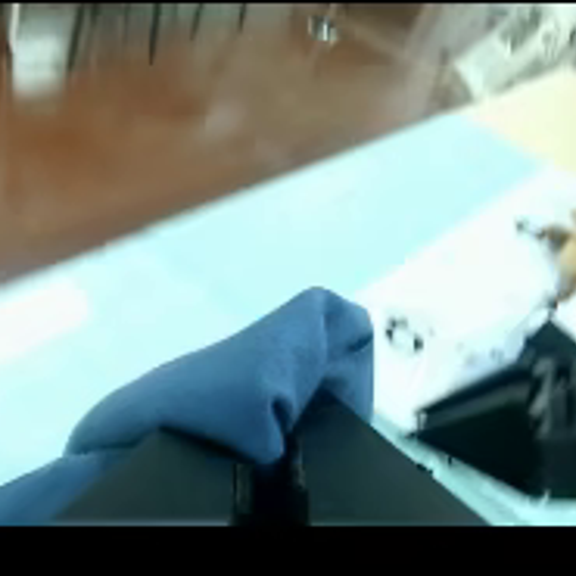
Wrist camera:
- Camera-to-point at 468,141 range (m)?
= 1.70
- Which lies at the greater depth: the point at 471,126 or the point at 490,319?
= point at 471,126
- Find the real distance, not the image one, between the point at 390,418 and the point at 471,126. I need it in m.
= 1.07
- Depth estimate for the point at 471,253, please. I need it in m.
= 1.30
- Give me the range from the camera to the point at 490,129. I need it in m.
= 1.80
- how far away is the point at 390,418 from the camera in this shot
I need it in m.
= 0.92
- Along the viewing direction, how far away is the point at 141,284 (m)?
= 0.96
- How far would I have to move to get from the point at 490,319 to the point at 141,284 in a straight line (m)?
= 0.54
